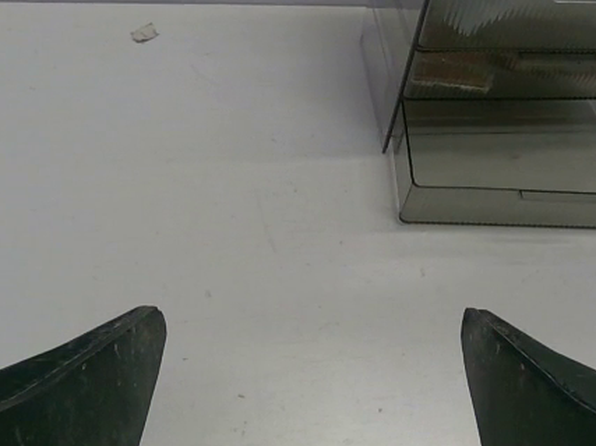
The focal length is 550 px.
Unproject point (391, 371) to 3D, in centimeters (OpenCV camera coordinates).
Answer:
(6.7, 10.6, 38.1)

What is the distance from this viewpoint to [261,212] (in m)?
0.456

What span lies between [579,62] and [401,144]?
159 mm

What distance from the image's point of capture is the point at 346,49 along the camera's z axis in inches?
23.03

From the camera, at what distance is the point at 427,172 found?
0.492m

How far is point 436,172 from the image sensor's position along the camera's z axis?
0.493m

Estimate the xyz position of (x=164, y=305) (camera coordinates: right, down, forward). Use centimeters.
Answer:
(-9.7, 6.1, 40.2)

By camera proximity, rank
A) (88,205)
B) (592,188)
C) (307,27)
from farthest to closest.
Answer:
(307,27) → (592,188) → (88,205)

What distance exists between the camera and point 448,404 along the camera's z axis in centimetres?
36.9

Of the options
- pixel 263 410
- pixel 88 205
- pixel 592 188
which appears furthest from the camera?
pixel 592 188

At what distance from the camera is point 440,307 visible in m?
0.414

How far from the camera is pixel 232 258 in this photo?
1.406 ft

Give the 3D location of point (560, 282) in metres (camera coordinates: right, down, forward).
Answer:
(0.215, 0.048, 0.433)

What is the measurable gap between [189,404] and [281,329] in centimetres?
8.2

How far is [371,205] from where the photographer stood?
467 millimetres

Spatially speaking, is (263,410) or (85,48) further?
(85,48)

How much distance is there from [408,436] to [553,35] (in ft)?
1.047

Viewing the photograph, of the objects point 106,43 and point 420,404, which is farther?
point 106,43

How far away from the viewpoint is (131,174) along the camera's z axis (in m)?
0.471

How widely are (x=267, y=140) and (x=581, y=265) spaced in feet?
0.961

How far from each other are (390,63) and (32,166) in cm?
31.2

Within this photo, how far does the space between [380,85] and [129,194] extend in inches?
9.54

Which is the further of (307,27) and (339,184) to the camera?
(307,27)
